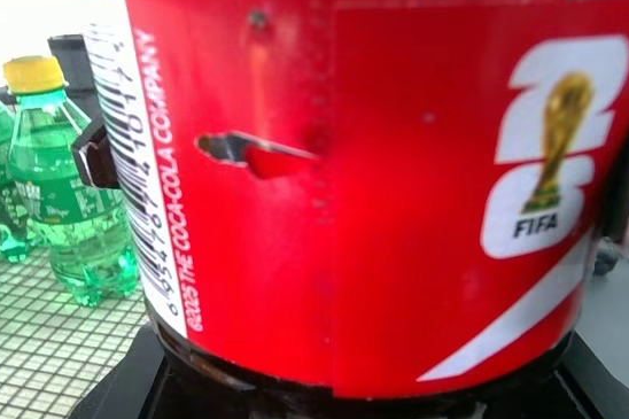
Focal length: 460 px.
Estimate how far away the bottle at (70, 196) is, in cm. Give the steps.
Physical size ≈ 15.3 cm
Edge pixels: (12, 60), (112, 292)
Size in the image = √((112 - 12)² + (292 - 60)²) = 253 px
Distance from the camera = focal length · physical size / size in the image = 460 · 15.3 / 253 = 27.8 cm
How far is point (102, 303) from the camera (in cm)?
32.7
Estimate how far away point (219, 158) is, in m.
0.048
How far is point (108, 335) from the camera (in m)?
0.300
